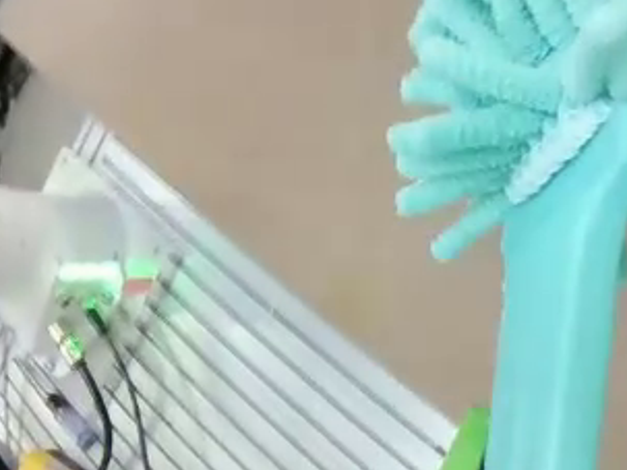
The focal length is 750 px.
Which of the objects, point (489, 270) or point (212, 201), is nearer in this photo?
point (489, 270)

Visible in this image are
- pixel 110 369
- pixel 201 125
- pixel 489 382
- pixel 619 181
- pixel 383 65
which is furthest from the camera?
pixel 110 369

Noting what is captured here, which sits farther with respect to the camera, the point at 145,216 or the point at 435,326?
the point at 145,216

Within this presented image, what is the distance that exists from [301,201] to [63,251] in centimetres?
33.2

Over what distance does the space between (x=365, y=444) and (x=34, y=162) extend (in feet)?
5.705

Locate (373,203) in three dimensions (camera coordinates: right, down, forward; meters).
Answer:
(0.040, -0.021, 0.510)

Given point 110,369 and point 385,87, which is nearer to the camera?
point 385,87

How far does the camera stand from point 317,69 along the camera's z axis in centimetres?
54.7

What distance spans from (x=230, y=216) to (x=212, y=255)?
18.2cm

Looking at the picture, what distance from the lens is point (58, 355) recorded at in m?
0.799

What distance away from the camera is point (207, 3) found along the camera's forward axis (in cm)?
61.5

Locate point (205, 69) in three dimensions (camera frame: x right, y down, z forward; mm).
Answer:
(-90, -135, 606)

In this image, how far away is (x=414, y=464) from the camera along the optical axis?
2.006 feet

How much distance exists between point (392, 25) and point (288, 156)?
0.397 feet

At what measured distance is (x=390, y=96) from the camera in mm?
512

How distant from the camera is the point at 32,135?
6.936ft

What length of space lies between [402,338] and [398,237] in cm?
6.8

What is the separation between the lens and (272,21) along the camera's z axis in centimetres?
57.6

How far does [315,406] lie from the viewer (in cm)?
66.9

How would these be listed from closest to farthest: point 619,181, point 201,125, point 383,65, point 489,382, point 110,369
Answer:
point 619,181, point 489,382, point 383,65, point 201,125, point 110,369

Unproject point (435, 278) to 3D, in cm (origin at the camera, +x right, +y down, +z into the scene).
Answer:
(7.8, 2.8, 48.1)

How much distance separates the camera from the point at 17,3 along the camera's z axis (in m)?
0.774

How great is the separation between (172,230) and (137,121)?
0.565 ft
